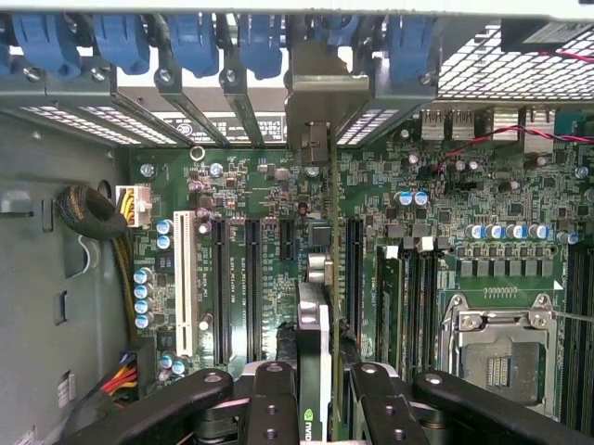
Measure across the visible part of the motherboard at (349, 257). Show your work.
True size ≈ 28.5 cm
Endpoints: (135, 239), (584, 278)
Apparent size = √((584 - 135)² + (278 - 239)²) = 451 px
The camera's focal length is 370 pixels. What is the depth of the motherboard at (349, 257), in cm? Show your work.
Depth = focal length · true size / apparent size = 370 · 28.5 / 451 = 23.4 cm
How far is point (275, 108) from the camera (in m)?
0.142
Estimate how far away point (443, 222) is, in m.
0.228
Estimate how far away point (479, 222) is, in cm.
22.9
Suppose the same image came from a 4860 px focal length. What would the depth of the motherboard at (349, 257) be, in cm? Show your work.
Depth = focal length · true size / apparent size = 4860 · 28.5 / 451 = 307.1 cm
